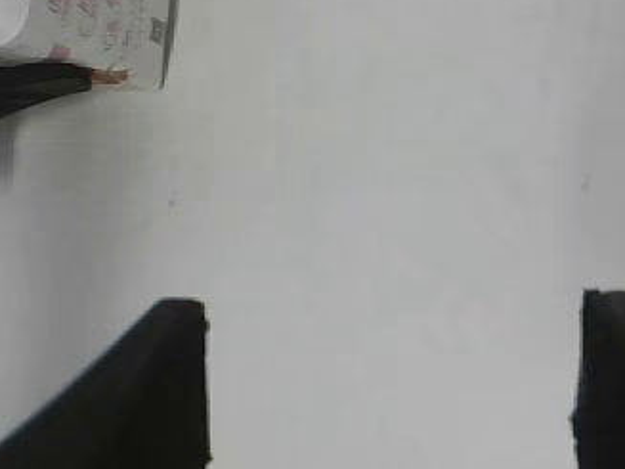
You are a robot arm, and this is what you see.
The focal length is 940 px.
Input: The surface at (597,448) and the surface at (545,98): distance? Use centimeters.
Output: 28.7 cm
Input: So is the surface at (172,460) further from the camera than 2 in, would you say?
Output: Yes
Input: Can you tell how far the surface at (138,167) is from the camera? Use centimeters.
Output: 45.8 cm
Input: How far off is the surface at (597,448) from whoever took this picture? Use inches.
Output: 4.3 in
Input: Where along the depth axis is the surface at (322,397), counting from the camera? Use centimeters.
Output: 41.0 cm
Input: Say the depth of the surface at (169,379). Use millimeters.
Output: 105 mm
